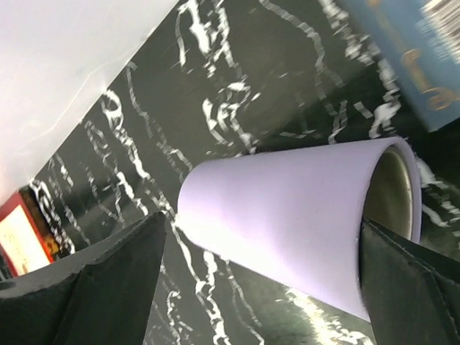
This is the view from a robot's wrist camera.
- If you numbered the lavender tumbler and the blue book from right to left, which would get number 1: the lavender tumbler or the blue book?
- the blue book
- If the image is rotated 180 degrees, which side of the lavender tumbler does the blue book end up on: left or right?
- left
